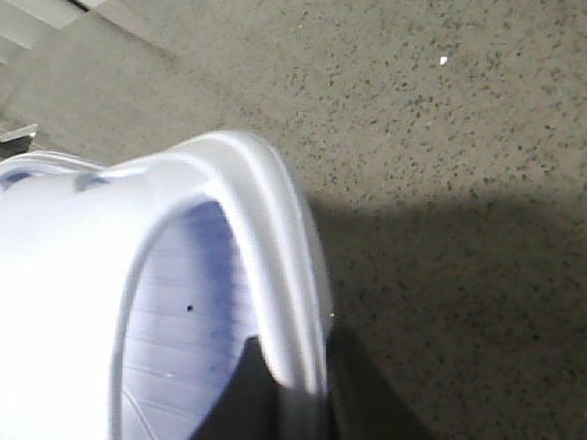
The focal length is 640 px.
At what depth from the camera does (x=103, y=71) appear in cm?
75.5

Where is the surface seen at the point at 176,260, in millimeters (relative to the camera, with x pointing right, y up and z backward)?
(-29, -10, -161)

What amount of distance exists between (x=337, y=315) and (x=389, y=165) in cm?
7.8

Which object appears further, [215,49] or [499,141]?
[215,49]

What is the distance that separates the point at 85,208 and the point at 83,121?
626mm

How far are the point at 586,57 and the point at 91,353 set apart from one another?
22.3 cm

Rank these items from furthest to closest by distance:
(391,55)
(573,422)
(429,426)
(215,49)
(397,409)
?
(215,49), (391,55), (429,426), (573,422), (397,409)

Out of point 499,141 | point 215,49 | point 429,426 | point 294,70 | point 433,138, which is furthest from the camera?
point 215,49

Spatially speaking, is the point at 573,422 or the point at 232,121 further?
the point at 232,121

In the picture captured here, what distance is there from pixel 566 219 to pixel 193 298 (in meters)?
0.15

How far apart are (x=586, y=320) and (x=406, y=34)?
194 mm

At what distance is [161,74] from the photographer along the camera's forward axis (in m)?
0.61

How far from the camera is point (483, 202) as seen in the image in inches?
10.47

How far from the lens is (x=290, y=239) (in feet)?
0.36

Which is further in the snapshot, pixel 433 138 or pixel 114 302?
pixel 433 138

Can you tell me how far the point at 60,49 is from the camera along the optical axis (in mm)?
969

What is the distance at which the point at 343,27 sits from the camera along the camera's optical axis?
0.40 metres

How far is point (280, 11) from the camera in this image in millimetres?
478

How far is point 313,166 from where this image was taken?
367mm

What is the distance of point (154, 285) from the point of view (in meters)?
0.16

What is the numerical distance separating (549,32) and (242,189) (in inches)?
8.31

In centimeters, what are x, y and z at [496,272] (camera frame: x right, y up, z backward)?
(7.8, -2.0, -24.9)

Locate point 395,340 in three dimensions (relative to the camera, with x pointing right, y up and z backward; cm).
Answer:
(4.3, -5.1, -27.3)
